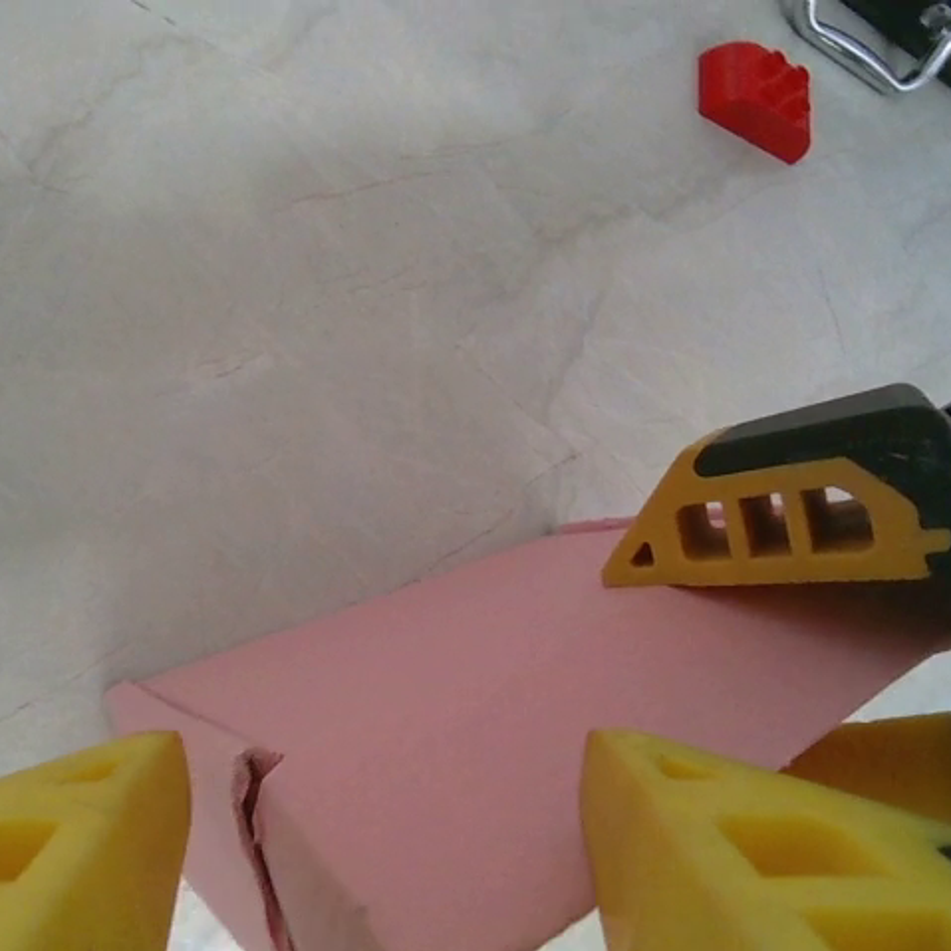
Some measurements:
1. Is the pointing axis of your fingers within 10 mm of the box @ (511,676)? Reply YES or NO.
NO
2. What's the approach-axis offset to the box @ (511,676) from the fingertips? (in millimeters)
around 34 mm
